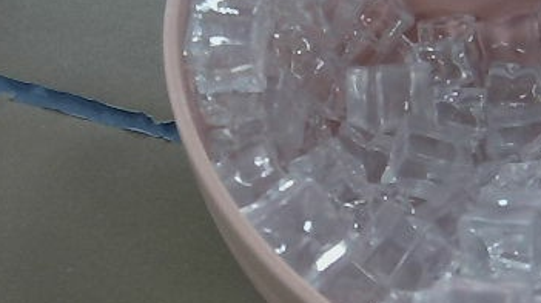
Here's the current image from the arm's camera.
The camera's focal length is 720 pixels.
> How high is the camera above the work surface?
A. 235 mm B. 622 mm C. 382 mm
A
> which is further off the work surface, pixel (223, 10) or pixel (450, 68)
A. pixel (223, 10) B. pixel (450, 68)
A
